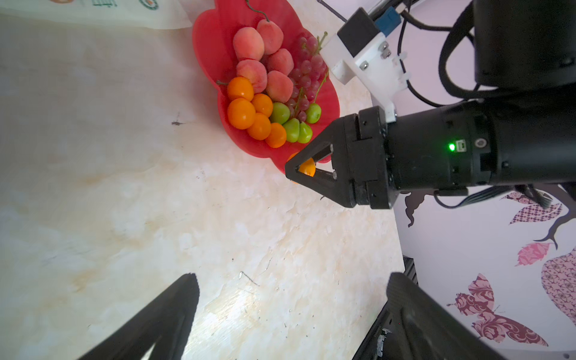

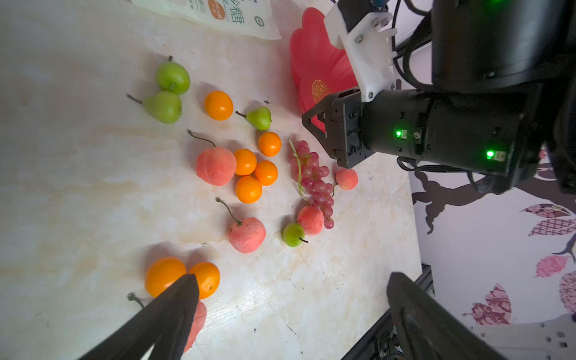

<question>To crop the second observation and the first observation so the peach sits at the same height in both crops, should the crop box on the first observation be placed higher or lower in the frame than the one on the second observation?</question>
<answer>higher</answer>
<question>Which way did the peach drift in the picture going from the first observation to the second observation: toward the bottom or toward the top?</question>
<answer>toward the bottom</answer>
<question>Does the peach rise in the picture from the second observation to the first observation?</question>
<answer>yes</answer>
